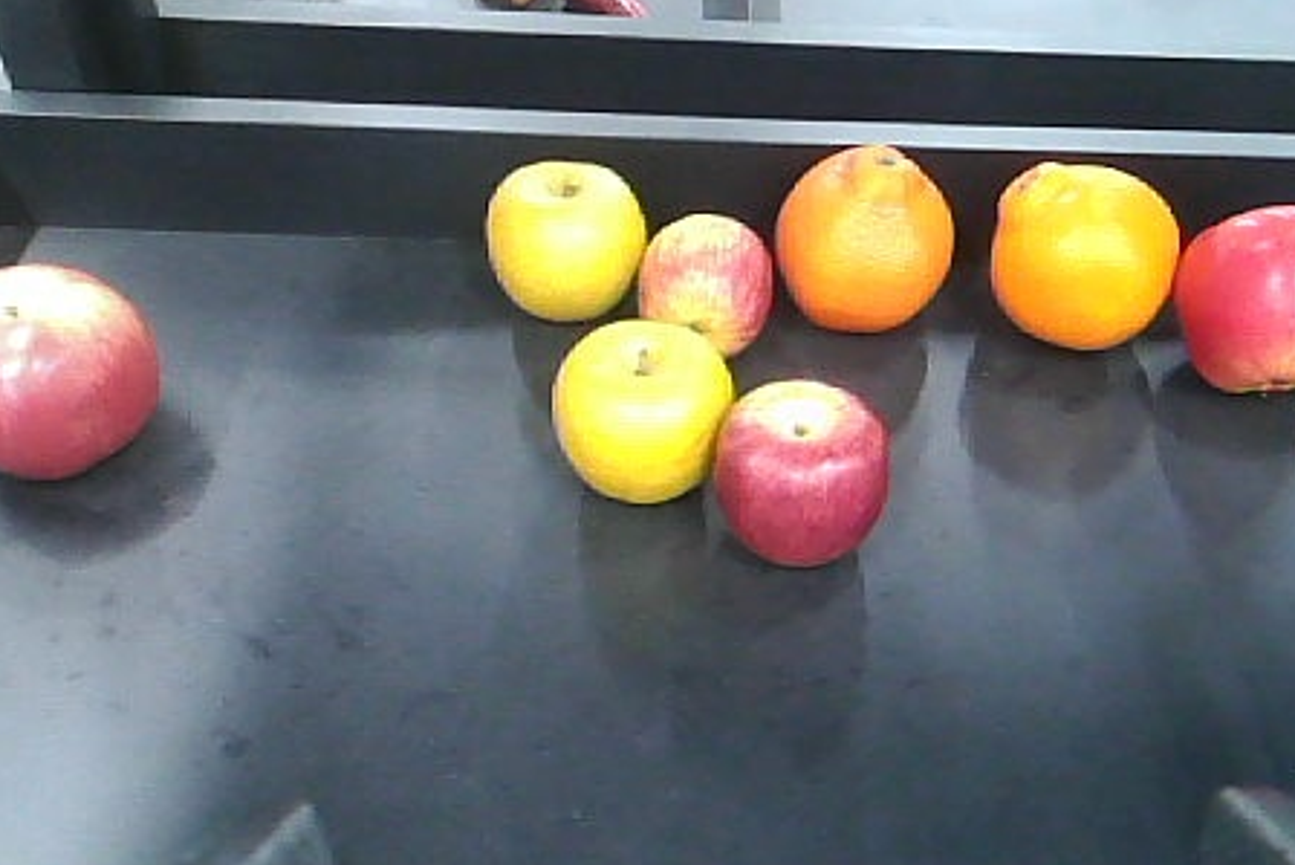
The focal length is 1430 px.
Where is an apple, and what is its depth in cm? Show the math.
Pixel: (36, 357)
Endpoints: (39, 264), (39, 478)
Size in pixels = 478 − 264 = 214 px
True size ≈ 9.1 cm
Distance from the camera = focal length × true size / size in pixels = 1430 × 9.1 / 214 = 60.8 cm
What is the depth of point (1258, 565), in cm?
65.1
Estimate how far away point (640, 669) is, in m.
0.588
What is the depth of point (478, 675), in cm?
58.2
